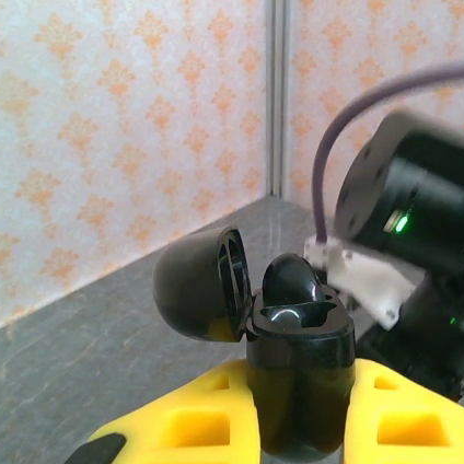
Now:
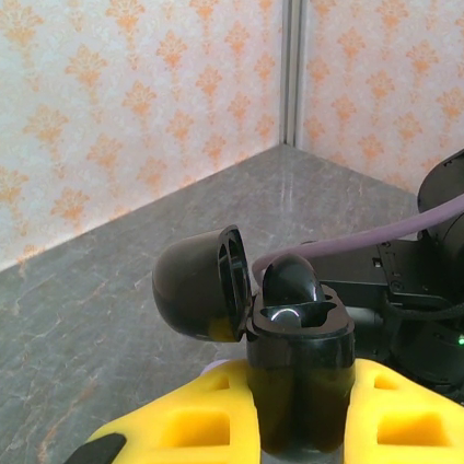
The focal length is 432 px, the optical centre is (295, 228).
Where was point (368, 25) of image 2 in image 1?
[346, 85]
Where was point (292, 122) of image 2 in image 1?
[278, 174]
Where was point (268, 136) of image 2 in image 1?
[255, 188]
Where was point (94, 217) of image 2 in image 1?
[84, 274]
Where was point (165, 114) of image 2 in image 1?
[154, 172]
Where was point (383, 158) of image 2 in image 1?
hidden
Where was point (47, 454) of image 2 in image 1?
out of view
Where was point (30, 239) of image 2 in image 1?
[18, 299]
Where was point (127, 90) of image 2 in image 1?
[117, 151]
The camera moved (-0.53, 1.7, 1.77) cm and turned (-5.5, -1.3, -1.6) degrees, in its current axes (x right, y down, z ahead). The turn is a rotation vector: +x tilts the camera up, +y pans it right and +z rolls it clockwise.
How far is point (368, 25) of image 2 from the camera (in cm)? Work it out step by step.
Same point in image 1: (346, 85)
Lens distortion: small
Without the rotation = (346, 85) rotated by (5.5, 1.3, 1.6) degrees = (363, 39)
Parallax in y = 39 - 25 = 14 px
Pixels from centre = 39 - 228 = -189 px
Depth = (focal length × move down - pixels from centre × move ahead) / parallax = (432 × 1.7 - (-189) × 1.77) / 14 = (734.4 - (-334.53)) / 14 = 1068.93 / 14 = 76.4 cm
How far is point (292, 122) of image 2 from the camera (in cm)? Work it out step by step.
Same point in image 1: (278, 174)
Lens distortion: small
Without the rotation = (278, 174) rotated by (5.5, 1.3, 1.6) degrees = (290, 131)
Parallax in y = 131 - 122 = 9 px, too small to triangulate
Depth by eye ≈ 93.5 cm
